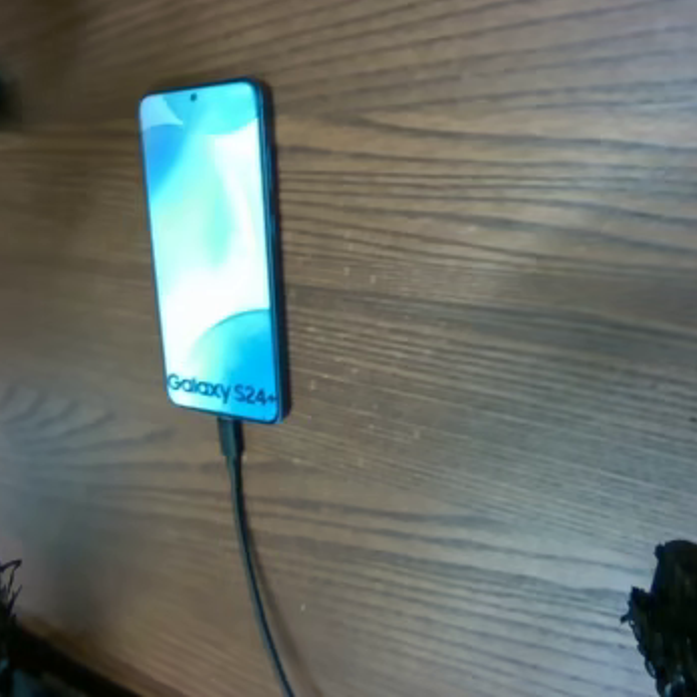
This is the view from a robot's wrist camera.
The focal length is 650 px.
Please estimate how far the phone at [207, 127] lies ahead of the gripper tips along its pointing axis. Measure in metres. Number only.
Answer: 0.233
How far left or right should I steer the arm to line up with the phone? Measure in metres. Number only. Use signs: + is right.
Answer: -0.060
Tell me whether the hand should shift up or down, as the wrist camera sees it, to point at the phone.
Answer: up
